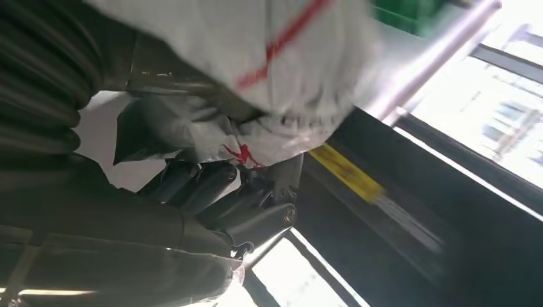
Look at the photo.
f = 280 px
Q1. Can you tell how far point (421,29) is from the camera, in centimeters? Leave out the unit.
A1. 45

